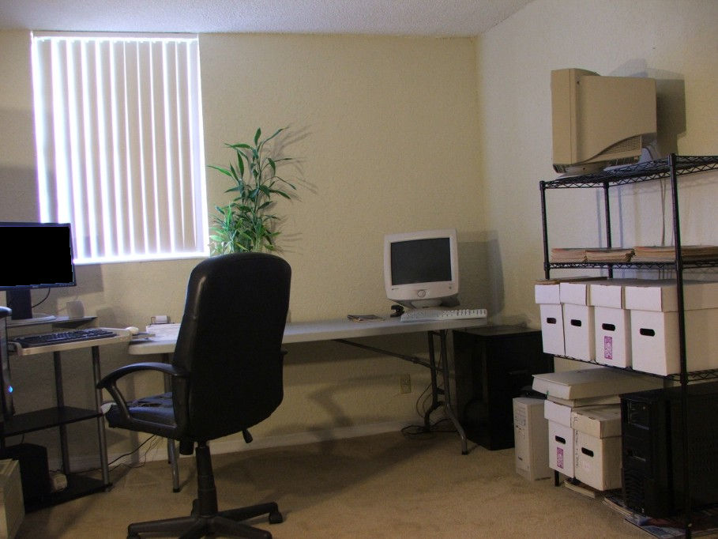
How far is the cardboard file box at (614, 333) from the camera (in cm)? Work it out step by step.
Edge pixels: (611, 308), (613, 366)
Real span ≈ 23.2 cm
Span in the image = √((613 - 611)² + (366 - 308)²) = 58 px
Focal length ≈ 700 px
Depth = focal length × real span / span in the image = 700 × 23.2 / 58 = 280.0 cm
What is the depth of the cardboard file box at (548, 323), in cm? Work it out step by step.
Edge pixels: (546, 281), (553, 355)
Real span ≈ 33.4 cm
Span in the image = √((553 - 546)² + (355 - 281)²) = 74 px
Depth = focal length × real span / span in the image = 700 × 33.4 / 74 = 315.9 cm
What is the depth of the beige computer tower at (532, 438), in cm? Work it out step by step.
Edge pixels: (527, 397), (534, 480)
Real span ≈ 39.4 cm
Span in the image = √((534 - 527)² + (480 - 397)²) = 83 px
Depth = focal length × real span / span in the image = 700 × 39.4 / 83 = 332.3 cm
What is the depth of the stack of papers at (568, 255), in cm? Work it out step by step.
Edge pixels: (550, 255), (586, 255)
Real span ≈ 16.0 cm
Span in the image = 586 - 550 = 36 px
Depth = focal length × real span / span in the image = 700 × 16.0 / 36 = 311.1 cm
